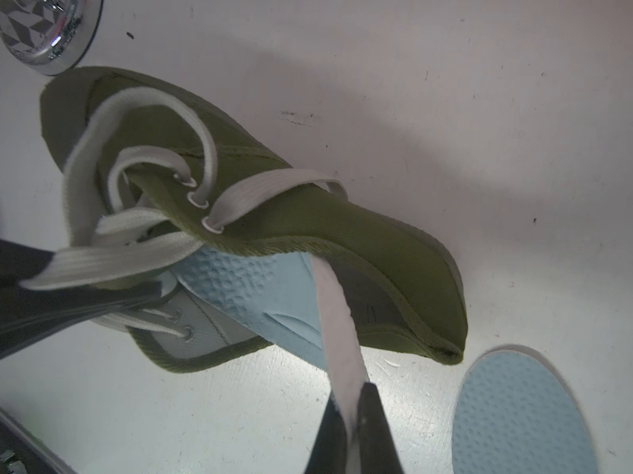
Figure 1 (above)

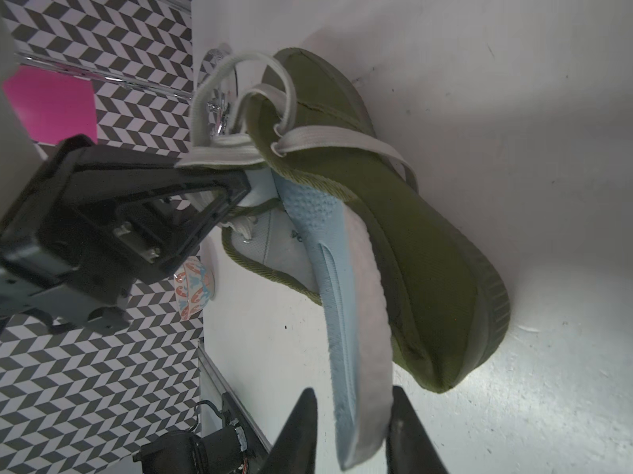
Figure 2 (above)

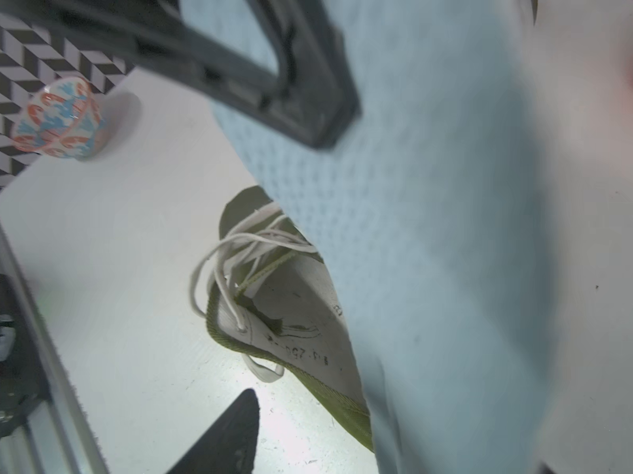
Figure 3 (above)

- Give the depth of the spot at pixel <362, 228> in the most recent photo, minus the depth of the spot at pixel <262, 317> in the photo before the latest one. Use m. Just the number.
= -0.287
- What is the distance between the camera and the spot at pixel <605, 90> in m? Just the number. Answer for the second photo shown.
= 0.103
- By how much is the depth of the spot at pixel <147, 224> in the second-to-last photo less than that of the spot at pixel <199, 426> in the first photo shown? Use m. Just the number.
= 0.089
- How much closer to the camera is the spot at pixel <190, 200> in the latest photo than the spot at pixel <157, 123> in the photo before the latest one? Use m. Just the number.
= 0.277
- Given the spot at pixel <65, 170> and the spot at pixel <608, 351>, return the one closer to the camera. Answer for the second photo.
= spot at pixel <608, 351>
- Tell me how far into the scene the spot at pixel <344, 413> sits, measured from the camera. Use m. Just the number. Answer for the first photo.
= 0.072
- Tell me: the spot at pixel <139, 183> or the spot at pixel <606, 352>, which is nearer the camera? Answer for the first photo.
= spot at pixel <139, 183>
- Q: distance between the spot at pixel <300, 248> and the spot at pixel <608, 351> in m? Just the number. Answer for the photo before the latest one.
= 0.156
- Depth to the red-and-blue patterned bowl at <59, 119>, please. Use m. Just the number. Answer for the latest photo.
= 0.421
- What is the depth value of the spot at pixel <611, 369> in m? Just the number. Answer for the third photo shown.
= 0.181
